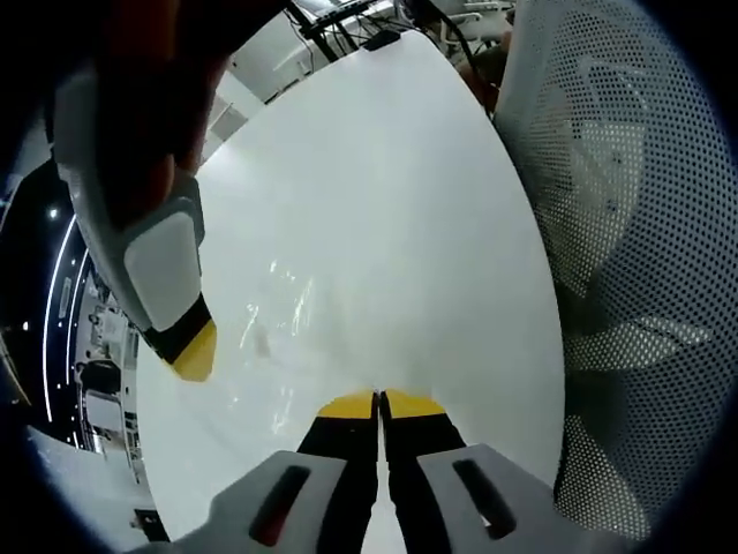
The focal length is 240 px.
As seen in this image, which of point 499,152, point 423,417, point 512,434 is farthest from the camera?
point 499,152

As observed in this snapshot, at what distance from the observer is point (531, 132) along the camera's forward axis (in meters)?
0.131

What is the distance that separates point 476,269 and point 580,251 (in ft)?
0.237

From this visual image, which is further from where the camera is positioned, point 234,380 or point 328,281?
point 234,380

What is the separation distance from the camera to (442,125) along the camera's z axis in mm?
205

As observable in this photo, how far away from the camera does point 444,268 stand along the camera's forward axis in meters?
0.158

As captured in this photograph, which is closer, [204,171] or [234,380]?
[234,380]

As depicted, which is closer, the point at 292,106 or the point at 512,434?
the point at 512,434

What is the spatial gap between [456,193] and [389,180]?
66 mm

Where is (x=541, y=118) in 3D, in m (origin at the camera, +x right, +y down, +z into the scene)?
(0.116, -0.113, 0.113)

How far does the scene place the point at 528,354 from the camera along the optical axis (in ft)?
0.377

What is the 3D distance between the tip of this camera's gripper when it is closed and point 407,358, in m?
0.034

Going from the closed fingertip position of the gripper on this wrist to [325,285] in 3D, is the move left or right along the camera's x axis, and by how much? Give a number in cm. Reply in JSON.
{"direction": "left", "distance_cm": 3.9}

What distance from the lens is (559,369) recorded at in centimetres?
10.2

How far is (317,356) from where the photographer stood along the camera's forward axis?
183mm

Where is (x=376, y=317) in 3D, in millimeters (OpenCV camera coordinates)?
(0, 27, 170)

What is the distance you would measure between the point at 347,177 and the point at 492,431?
9.96 inches

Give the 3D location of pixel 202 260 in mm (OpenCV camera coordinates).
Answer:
(-330, -36, 379)

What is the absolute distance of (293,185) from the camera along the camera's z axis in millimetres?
290

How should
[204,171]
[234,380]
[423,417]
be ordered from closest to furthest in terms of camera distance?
[423,417], [234,380], [204,171]

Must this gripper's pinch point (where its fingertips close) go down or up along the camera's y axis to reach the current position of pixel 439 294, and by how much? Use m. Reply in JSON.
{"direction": "up", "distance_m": 0.040}

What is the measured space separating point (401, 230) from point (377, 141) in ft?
0.422

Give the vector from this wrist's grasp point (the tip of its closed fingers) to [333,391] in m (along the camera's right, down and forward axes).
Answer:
(-0.029, 0.033, 0.041)

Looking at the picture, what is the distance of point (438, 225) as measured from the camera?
17.1cm

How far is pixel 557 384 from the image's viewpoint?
0.100 m

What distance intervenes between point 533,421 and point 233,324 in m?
0.304

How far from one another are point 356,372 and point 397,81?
387mm
